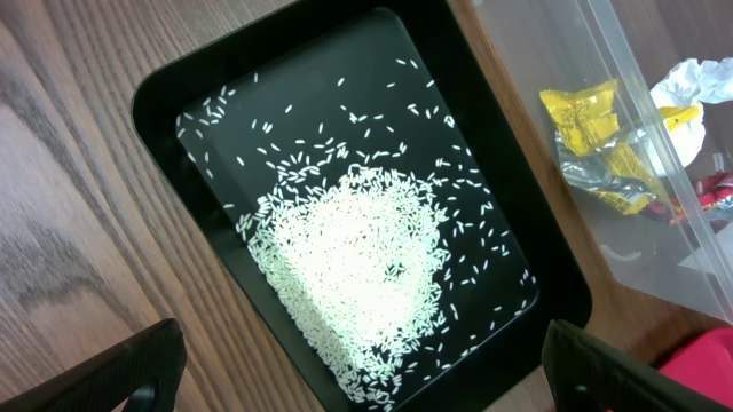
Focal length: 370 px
[INFO] sideways alignment to the black tray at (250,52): Left 3 inches.
[INFO] wrist frame vert delta from the tool axis to the black tray: Up 2 inches.
[INFO] fingertips to the black tray along approach axis: 6 inches.
